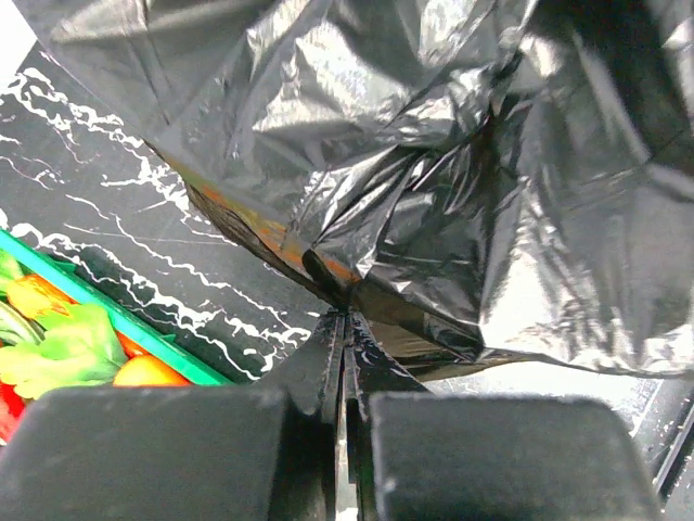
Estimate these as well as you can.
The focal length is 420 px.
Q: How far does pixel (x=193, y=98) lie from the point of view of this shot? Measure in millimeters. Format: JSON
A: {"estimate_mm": 122}
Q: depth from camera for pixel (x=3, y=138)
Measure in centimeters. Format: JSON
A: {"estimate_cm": 44.1}
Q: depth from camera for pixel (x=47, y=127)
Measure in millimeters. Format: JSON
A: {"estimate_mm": 438}
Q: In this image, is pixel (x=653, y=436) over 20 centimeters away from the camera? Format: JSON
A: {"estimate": true}
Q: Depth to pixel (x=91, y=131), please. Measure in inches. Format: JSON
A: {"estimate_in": 17.0}
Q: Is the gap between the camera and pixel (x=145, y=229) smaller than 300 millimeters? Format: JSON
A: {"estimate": false}
